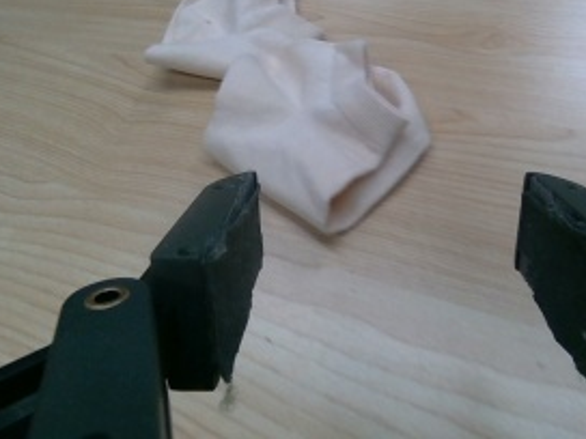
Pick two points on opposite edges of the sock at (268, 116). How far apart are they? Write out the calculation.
Real size ≈ 8.1 cm
Edge pixels: (226, 166), (330, 43)
Size in the image = √((330 − 226)² + (166 − 43)²) = 161 px
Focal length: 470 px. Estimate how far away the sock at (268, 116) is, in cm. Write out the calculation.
Depth = focal length × real size / size in the image = 470 × 8.1 / 161 = 23.6 cm
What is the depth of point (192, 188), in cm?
22.4
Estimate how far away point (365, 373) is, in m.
0.16
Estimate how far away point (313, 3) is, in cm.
30.2
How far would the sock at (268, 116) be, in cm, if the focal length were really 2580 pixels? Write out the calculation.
Depth = focal length × real size / size in the image = 2580 × 8.1 / 161 = 129.8 cm
